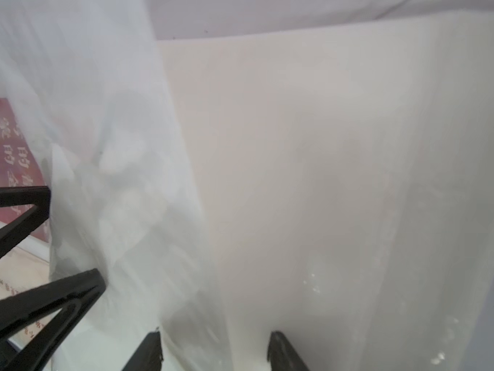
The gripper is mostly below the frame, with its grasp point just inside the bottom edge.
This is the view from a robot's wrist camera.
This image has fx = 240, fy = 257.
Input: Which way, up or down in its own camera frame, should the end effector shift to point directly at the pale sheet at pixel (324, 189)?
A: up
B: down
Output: A
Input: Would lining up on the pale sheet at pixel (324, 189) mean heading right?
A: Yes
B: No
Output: A
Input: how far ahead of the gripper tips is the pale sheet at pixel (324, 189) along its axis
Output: 2.0 centimetres.
